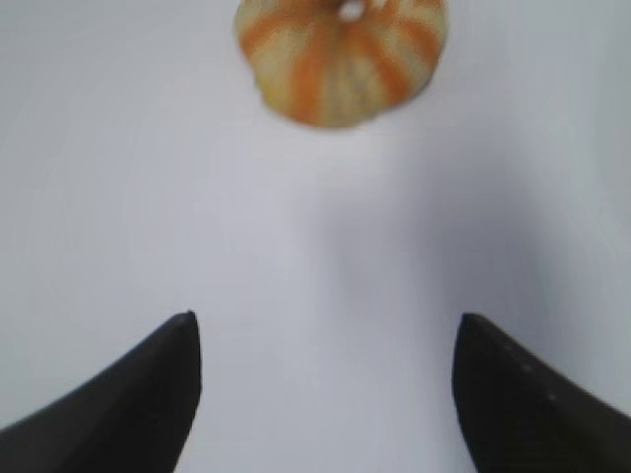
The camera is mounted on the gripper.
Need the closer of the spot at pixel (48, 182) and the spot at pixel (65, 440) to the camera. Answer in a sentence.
Comparing how far the spot at pixel (48, 182) and the spot at pixel (65, 440) are from the camera, the nearer is the spot at pixel (65, 440).

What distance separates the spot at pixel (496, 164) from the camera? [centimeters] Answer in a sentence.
From the viewpoint of this photo, the spot at pixel (496, 164) is 26.0 cm away.

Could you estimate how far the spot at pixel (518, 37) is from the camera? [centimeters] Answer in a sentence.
The distance from the camera to the spot at pixel (518, 37) is 25.1 cm.

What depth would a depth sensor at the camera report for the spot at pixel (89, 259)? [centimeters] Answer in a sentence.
The depth at the spot at pixel (89, 259) is 31.0 cm.

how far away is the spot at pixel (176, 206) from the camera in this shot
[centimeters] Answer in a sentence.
The spot at pixel (176, 206) lies at roughly 29.5 cm from the camera.

